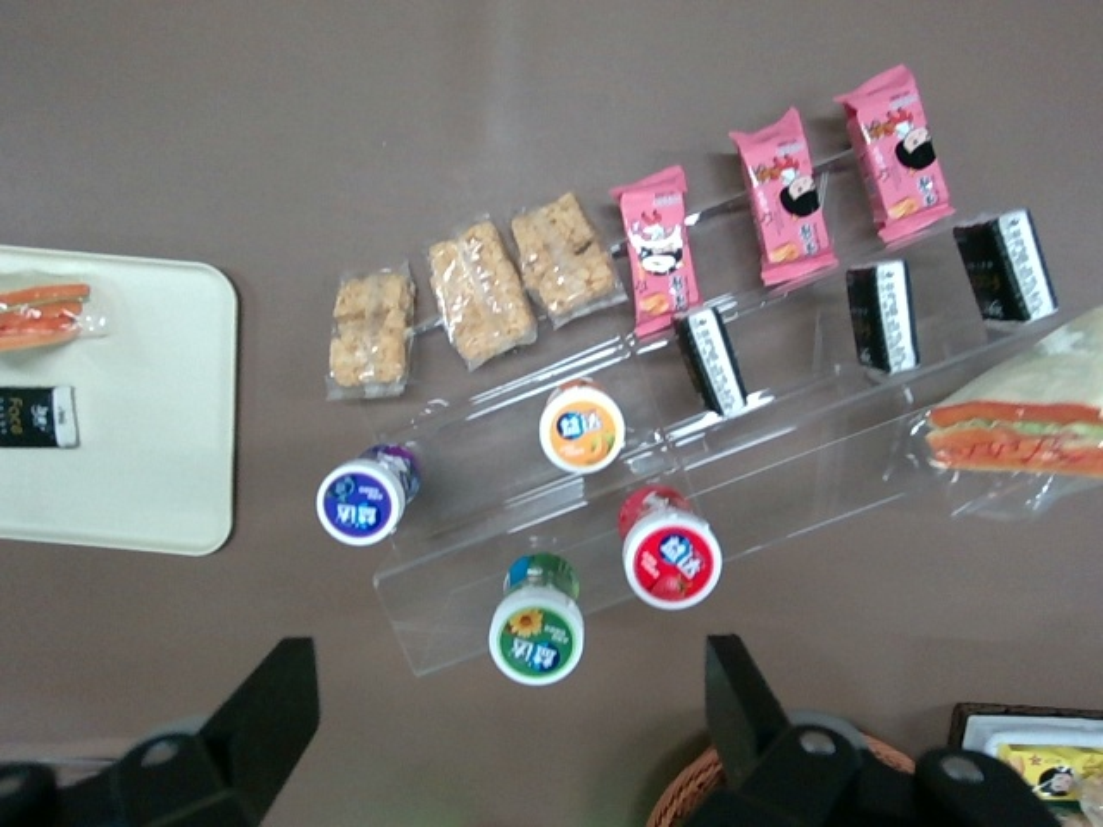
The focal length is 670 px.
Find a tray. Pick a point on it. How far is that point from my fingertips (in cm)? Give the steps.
Where the fingertips would meet: pixel (517, 642), depth: about 15.5 cm
Tray: pixel (147, 481), depth: about 60.7 cm
Forward = object depth - fingertip depth = 60.7 - 15.5 = 45.2 cm
Right of the fingertips: about -37.0 cm
Down from the fingertips: about 0.8 cm
Distance = sqrt(forward^2 + right^2 + down^2) = sqrt(45.2^2 + (-37.0)^2 + 0.8^2) = 58.4 cm
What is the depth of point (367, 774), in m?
0.647
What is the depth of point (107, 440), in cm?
60.3
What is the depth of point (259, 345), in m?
0.592
